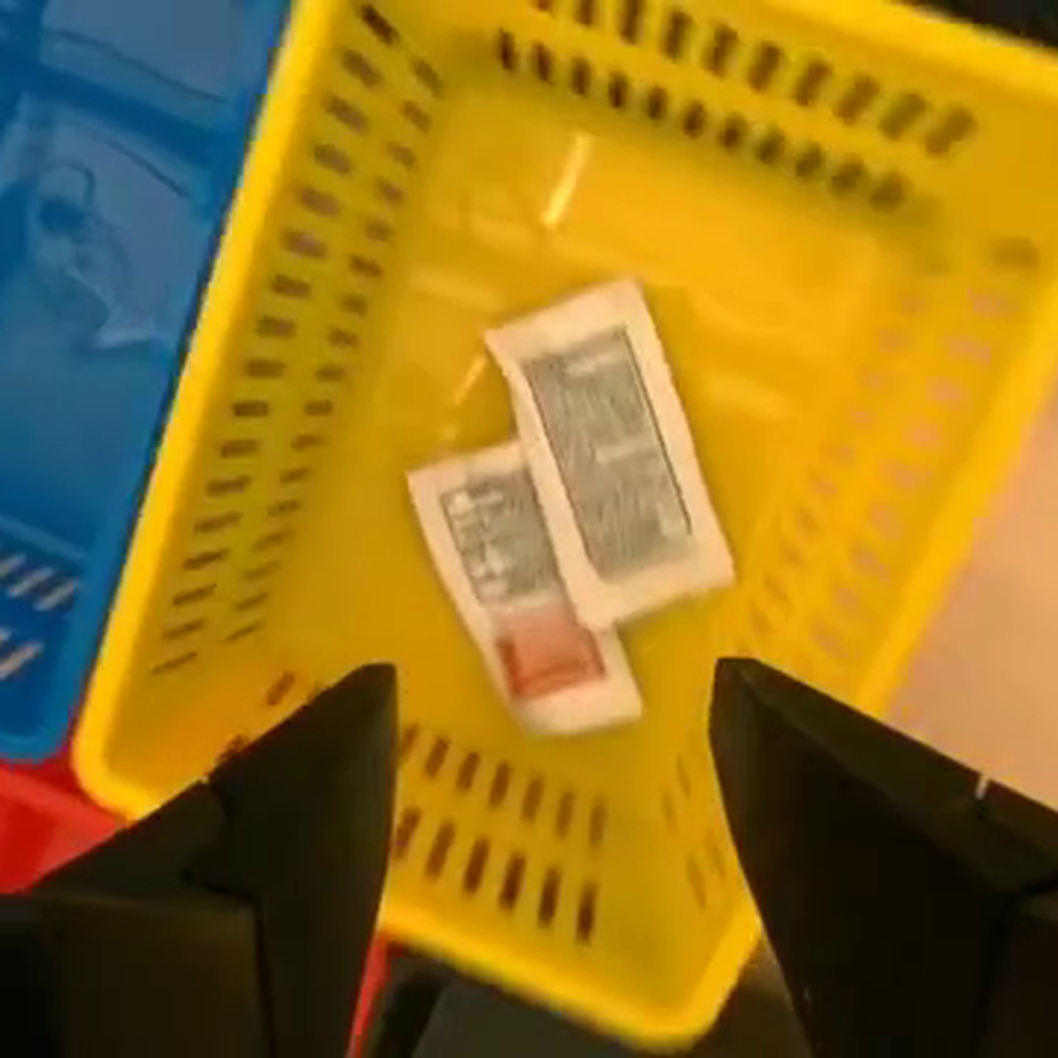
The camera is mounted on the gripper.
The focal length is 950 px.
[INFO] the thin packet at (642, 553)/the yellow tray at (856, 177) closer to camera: the yellow tray
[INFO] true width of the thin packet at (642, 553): 30 mm
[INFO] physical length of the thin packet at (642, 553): 61 mm
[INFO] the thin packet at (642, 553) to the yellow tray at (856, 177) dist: 75 mm
